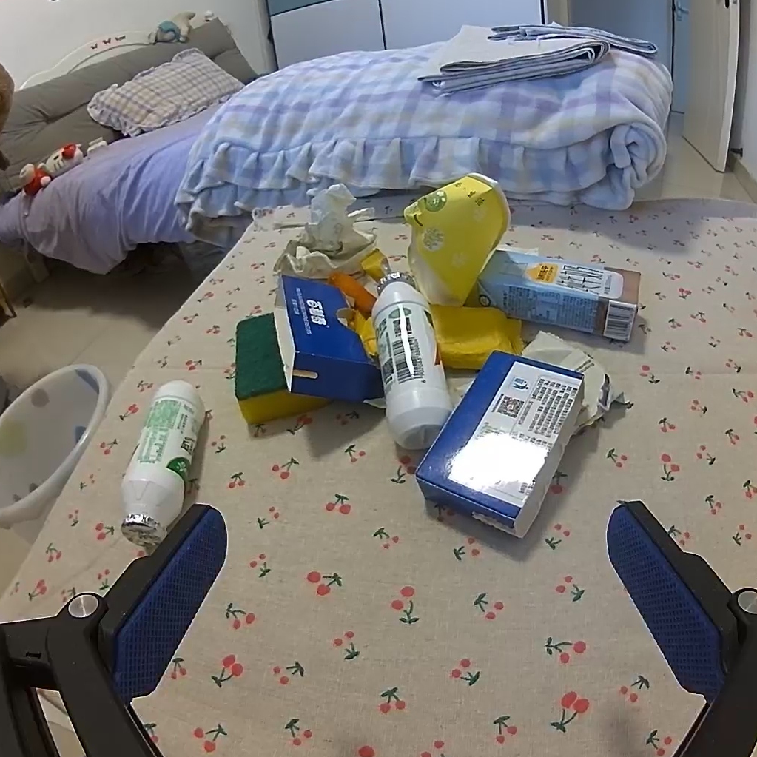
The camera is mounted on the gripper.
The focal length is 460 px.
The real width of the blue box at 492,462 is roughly 6 cm.
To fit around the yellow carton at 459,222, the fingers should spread 8 cm.
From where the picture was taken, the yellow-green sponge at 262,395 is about 27 cm away.
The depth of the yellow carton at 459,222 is 28 cm.
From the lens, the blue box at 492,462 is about 21 cm away.
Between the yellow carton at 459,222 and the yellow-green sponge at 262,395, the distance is 17 cm.
